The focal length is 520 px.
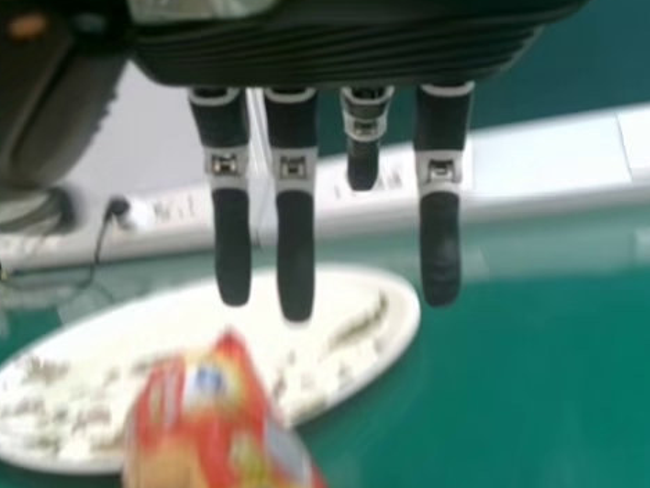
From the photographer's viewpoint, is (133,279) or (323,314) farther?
(133,279)

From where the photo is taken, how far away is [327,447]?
21.4cm

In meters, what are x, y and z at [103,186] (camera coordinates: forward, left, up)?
(0.866, 0.389, 0.099)

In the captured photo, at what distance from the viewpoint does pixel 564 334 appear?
268mm

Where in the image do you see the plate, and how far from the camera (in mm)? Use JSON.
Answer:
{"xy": [28, 423], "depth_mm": 259}

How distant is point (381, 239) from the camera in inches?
22.91

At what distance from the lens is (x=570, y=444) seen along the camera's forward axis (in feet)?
0.59

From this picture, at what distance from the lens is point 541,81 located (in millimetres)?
576

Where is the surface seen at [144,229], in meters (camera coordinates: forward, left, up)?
(0.766, 0.274, 0.021)

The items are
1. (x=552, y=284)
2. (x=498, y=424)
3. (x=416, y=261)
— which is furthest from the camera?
(x=416, y=261)

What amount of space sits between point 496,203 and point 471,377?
35.9 cm

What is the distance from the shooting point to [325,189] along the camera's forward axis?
26.18 inches

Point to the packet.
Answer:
(214, 459)

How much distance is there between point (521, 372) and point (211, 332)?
0.731 ft

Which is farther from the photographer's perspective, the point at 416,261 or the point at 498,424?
the point at 416,261

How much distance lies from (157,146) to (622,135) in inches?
26.26

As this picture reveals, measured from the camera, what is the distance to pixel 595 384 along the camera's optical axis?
214 millimetres

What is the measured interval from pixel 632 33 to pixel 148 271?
0.67m

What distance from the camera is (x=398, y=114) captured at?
65.3 cm
